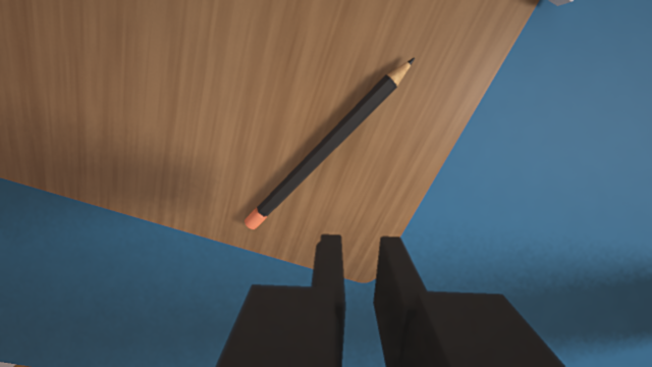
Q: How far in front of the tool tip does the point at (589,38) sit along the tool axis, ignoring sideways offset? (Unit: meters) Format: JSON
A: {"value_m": 0.063}
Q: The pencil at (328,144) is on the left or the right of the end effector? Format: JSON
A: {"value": "left"}
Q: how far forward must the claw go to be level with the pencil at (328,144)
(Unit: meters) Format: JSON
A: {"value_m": 0.056}
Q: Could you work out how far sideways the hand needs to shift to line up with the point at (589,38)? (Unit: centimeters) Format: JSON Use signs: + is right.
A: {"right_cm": 10.6}
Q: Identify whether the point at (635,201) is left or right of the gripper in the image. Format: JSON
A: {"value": "right"}
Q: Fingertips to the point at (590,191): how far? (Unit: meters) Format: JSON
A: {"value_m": 0.155}
